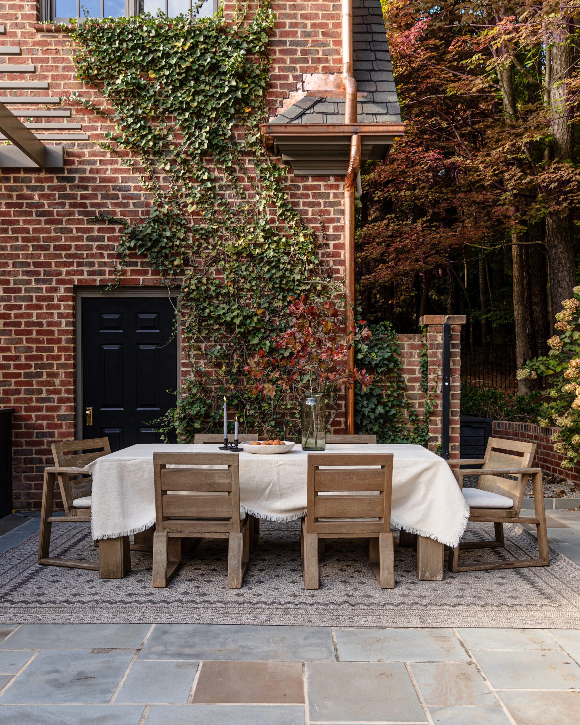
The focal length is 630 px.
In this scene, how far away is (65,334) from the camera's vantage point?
6.29 metres

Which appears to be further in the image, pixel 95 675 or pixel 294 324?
pixel 294 324

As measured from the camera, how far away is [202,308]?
6.22 m

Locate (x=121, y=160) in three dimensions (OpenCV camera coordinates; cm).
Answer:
(-169, -203, 629)

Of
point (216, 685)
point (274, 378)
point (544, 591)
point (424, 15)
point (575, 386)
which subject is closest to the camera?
point (216, 685)

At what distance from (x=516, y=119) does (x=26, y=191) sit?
29.1ft

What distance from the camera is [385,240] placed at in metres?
13.2

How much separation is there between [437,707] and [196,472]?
2032 mm

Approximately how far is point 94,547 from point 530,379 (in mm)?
9336

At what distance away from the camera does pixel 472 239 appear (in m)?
12.5

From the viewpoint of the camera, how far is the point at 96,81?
6.25 m

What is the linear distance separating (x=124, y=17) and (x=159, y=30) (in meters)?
0.42

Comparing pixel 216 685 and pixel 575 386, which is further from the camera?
pixel 575 386

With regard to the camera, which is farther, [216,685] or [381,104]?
[381,104]

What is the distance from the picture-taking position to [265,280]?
20.5ft

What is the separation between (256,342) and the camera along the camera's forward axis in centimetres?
619

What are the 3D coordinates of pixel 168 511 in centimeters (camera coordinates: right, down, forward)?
(-79, 97, 405)

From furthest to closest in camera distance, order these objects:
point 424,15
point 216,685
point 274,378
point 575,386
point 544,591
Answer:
point 424,15 > point 575,386 > point 274,378 > point 544,591 > point 216,685

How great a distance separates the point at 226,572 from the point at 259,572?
23 centimetres

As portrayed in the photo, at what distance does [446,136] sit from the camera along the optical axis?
12.1 meters

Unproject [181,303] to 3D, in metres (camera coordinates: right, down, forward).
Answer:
(-1.09, -0.59, 6.28)

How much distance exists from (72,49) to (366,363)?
4284 millimetres

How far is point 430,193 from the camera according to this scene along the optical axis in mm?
12648
